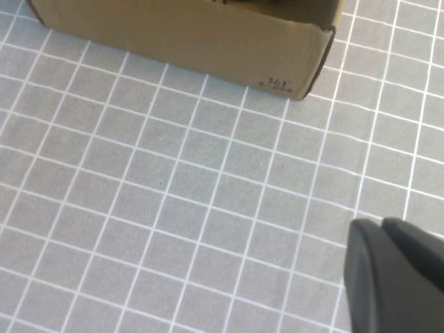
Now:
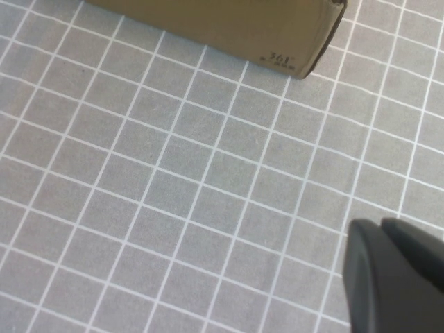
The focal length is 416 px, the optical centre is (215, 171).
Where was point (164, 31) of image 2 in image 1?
[167, 64]
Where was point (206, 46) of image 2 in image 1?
[207, 75]
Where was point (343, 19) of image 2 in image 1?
[337, 41]
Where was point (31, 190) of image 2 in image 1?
[49, 222]
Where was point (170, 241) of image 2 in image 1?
[182, 264]
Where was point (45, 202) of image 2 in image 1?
[63, 233]
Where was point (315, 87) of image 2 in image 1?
[313, 107]
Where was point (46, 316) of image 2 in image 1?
out of view
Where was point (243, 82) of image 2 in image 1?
[244, 106]
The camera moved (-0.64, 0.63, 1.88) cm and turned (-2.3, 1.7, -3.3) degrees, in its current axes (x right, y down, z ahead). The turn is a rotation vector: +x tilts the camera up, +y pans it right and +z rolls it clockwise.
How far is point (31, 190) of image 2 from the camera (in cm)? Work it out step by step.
In image 1: (49, 222)
Lens distortion: small
With the camera's turn undone = (49, 222) rotated by (2.3, -1.7, 3.3) degrees = (33, 196)
Parallax in y = 196 - 190 = 6 px, too small to triangulate
Depth by eye ≈ 40.3 cm
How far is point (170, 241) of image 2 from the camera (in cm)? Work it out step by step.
In image 1: (182, 264)
Lens distortion: small
With the camera's turn undone = (182, 264) rotated by (2.3, -1.7, 3.3) degrees = (165, 244)
Parallax in x = 165 - 170 = -5 px, too small to triangulate
Depth by eye ≈ 39.6 cm
